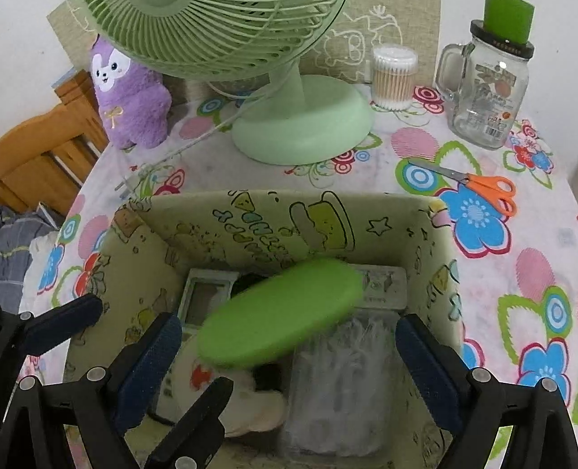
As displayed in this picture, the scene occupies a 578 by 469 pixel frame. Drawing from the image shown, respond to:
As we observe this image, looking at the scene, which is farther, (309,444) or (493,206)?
(493,206)

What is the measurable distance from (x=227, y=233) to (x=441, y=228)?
12.0cm

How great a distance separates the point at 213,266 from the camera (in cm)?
21.0

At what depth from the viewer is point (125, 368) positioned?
0.068 metres

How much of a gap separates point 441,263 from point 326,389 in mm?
87

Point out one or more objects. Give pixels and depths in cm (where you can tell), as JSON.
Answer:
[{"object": "desk", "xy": [537, 273]}, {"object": "clear fluffy packet", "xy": [340, 386]}, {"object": "blurred green disc", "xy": [279, 314]}, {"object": "green fan", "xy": [304, 125], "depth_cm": 28.6}]

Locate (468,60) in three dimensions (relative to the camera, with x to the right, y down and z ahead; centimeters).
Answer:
(18.4, -17.9, 19.7)

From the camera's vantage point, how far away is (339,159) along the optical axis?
279mm

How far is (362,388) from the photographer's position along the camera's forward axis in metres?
0.126

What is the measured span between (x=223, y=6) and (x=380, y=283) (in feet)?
0.619

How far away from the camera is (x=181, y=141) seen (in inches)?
13.82

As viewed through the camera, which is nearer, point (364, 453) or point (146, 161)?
point (364, 453)

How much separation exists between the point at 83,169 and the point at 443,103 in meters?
0.746

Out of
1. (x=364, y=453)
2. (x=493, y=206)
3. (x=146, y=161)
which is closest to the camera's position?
(x=364, y=453)

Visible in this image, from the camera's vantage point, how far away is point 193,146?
13.28 inches

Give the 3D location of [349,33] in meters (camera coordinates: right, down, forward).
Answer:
(0.082, -0.273, 0.297)

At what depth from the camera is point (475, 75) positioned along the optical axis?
199 millimetres

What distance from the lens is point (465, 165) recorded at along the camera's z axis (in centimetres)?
24.8
